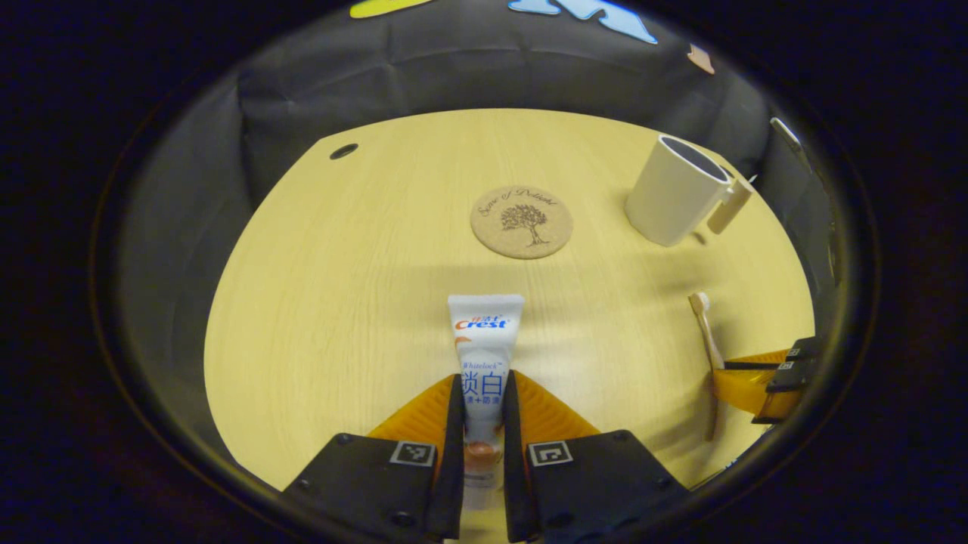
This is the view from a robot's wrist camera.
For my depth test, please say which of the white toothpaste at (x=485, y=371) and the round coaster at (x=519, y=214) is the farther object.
round coaster

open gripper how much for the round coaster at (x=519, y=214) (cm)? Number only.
9.2

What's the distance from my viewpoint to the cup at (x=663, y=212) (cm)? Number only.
17.6

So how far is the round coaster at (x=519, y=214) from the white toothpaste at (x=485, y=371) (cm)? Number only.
15.9

